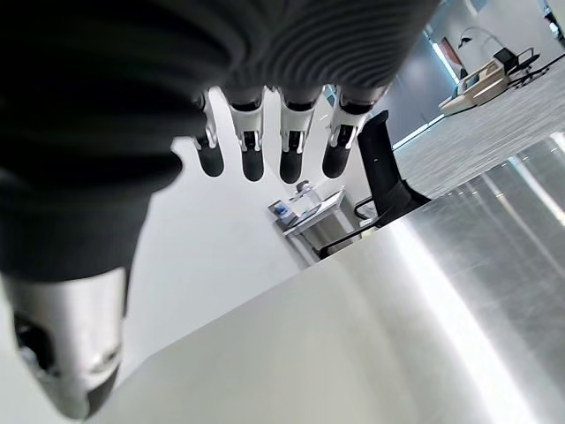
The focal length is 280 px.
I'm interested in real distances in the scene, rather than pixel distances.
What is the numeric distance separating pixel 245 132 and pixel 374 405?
0.238 metres

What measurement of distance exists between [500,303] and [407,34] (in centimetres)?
25.8

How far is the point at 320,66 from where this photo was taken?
0.242 feet

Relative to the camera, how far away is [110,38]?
4.2 cm

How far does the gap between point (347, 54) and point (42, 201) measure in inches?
2.89

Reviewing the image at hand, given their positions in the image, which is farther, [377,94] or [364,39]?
[377,94]

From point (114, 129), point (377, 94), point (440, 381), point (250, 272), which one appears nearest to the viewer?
point (114, 129)

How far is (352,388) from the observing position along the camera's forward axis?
0.849 ft

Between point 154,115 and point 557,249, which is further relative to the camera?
point 557,249

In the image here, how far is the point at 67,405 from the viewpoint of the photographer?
6.2 centimetres

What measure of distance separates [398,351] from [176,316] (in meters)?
0.666

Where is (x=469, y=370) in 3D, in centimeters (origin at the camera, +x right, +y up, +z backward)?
(15.2, -11.0, -21.1)

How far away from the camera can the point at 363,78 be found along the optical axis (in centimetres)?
8.1

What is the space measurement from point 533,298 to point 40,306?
30.8 cm

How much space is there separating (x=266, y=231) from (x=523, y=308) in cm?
112.6

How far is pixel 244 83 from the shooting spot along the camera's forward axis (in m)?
0.079

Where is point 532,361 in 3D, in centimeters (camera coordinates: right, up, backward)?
(18.2, -9.4, -18.9)

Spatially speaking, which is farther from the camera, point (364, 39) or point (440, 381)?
point (440, 381)

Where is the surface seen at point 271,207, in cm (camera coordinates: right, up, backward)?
(1.2, 9.8, -147.5)

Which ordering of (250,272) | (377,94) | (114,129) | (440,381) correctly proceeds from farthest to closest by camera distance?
(250,272)
(440,381)
(377,94)
(114,129)

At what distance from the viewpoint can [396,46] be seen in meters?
0.071

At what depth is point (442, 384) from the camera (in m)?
0.214

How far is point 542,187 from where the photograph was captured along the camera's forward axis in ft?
0.974
